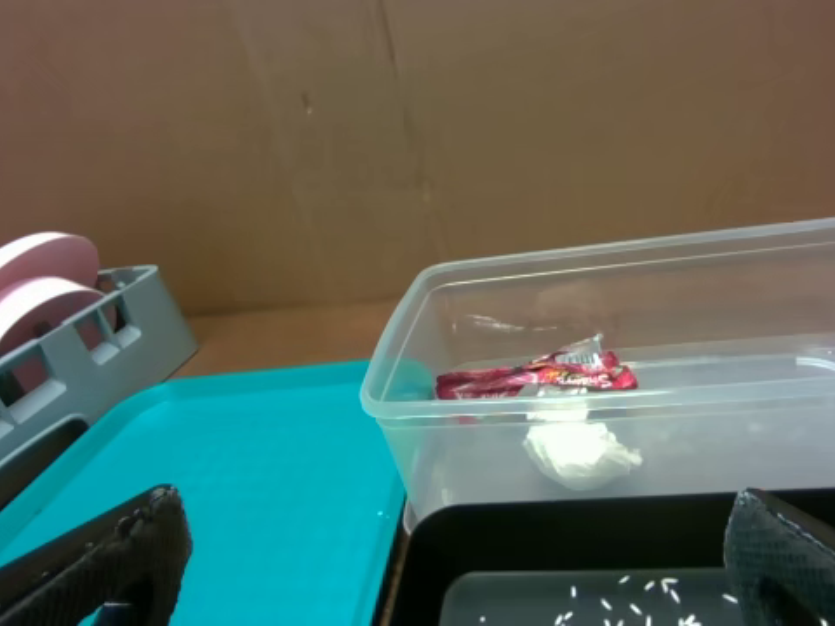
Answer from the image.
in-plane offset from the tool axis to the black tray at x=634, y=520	8.7 cm to the right; 13.8 cm down
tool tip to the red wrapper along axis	26.1 cm
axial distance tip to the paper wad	14.4 cm
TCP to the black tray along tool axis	13.8 cm
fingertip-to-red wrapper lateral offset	5.5 cm to the right
